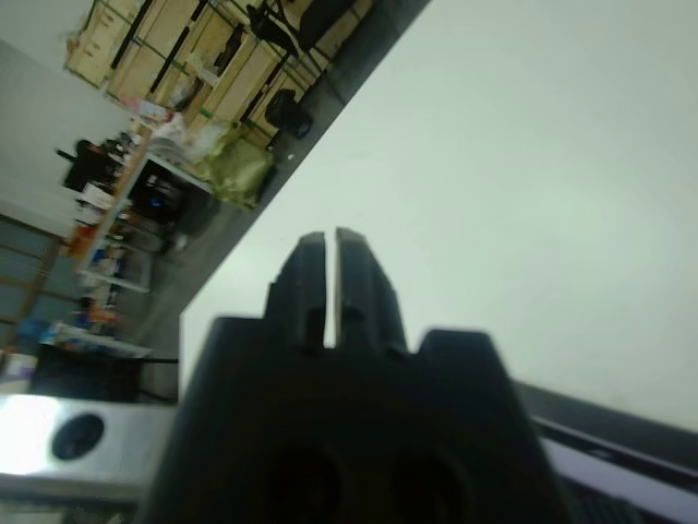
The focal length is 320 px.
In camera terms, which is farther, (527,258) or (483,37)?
(483,37)

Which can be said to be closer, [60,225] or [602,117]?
[602,117]

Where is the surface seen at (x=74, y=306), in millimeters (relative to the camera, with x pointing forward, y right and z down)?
(3606, -2875, 482)

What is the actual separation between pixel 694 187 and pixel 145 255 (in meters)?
4.376

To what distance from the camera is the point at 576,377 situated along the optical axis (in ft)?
0.592

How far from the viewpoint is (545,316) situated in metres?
0.203

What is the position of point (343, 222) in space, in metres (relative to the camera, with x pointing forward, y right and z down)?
(0.390, 0.016, -0.050)

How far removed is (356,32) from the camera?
7.470ft

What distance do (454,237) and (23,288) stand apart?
4573 millimetres

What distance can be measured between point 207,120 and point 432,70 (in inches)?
90.09

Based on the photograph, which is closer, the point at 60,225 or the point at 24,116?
the point at 24,116

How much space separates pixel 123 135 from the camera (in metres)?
3.200

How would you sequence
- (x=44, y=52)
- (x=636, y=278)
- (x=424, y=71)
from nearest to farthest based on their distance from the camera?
1. (x=636, y=278)
2. (x=424, y=71)
3. (x=44, y=52)

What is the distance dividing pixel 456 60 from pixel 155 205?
3759mm

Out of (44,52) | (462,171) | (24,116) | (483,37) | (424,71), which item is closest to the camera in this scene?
(462,171)

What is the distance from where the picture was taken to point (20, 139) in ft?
9.881

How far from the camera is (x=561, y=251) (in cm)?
21.0

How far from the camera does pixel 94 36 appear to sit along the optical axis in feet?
6.781

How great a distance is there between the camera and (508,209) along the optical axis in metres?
0.247

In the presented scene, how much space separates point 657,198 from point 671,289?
0.186ft

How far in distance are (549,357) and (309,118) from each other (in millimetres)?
2375

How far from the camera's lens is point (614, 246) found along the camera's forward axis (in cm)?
19.1

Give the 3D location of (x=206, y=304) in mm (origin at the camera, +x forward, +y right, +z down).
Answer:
(585, -224, 74)
